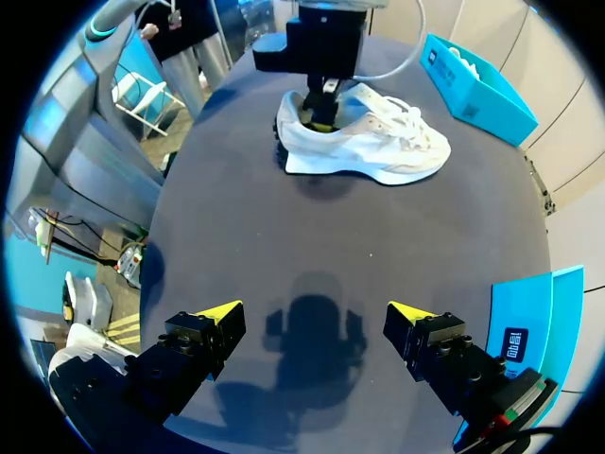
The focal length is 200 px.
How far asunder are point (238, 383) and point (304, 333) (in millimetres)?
138

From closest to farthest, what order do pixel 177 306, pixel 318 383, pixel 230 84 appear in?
pixel 318 383 → pixel 177 306 → pixel 230 84

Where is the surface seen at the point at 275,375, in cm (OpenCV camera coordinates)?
(-5.7, 20.1, 22.3)

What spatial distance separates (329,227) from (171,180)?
0.329m

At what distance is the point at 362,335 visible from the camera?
239 millimetres

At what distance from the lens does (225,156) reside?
324mm

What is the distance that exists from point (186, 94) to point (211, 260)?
1332 mm

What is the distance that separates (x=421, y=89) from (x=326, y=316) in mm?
595

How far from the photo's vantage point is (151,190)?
513 millimetres

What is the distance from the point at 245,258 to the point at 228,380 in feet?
0.646

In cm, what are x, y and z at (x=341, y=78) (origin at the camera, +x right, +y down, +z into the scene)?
(2.5, -15.3, 15.2)

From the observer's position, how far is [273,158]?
0.318m

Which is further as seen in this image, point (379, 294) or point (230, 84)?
point (230, 84)

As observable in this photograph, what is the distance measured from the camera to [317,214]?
28.8 cm

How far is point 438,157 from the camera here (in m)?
0.257

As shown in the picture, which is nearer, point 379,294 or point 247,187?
point 379,294

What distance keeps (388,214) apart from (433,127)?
26.2 centimetres

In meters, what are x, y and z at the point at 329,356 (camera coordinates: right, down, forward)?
(0.018, 0.166, 0.232)

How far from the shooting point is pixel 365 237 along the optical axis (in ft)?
0.906

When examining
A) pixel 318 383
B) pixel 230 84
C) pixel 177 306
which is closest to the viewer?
pixel 318 383

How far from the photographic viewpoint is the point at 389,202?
29.1cm

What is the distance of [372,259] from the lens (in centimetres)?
26.8

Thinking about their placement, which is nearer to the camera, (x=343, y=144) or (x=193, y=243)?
(x=343, y=144)
